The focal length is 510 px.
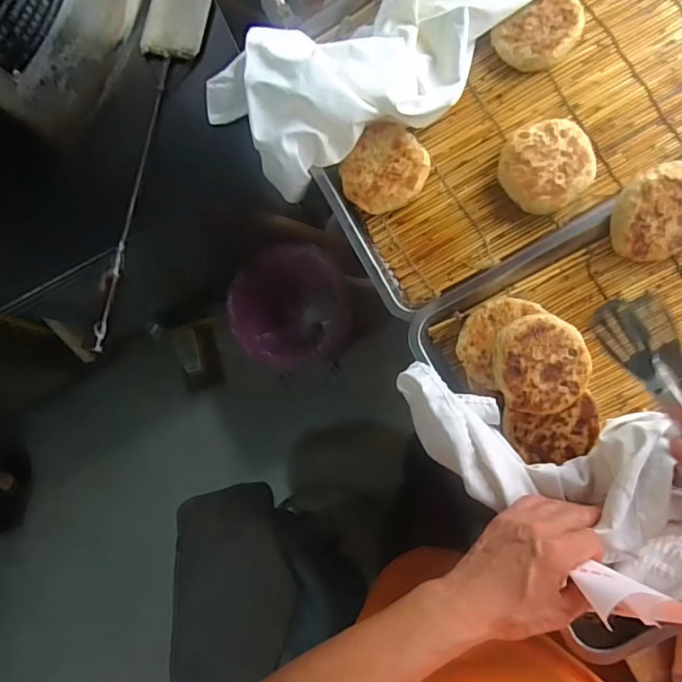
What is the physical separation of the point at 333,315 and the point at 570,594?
91.1 cm

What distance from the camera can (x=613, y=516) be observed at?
385 millimetres

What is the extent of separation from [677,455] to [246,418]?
1.08 metres

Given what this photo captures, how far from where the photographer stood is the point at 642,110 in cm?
51.6

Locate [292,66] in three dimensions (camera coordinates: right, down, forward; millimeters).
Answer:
(-41, -259, 521)

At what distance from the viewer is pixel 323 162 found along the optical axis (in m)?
0.57

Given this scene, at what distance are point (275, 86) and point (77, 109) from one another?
246 millimetres

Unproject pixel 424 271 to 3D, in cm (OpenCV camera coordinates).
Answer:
(9.6, -7.4, 56.0)

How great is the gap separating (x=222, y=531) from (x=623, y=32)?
92.8 centimetres

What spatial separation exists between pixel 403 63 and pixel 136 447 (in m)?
1.17

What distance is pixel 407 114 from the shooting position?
531 mm

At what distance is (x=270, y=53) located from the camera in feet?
1.74

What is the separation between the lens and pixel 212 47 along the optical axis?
0.64 meters

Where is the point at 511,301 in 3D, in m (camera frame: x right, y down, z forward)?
(0.177, -0.039, 0.502)

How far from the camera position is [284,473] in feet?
4.14

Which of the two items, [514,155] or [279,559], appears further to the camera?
[279,559]

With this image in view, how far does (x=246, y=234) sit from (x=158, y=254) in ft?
0.92

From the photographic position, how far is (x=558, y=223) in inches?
20.63

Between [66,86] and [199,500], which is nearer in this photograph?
[66,86]

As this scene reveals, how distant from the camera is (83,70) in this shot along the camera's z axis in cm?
61.0

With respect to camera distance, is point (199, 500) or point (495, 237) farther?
point (199, 500)

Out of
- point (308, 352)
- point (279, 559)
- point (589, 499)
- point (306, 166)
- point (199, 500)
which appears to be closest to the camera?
point (589, 499)

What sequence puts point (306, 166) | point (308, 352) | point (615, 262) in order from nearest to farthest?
point (615, 262)
point (306, 166)
point (308, 352)
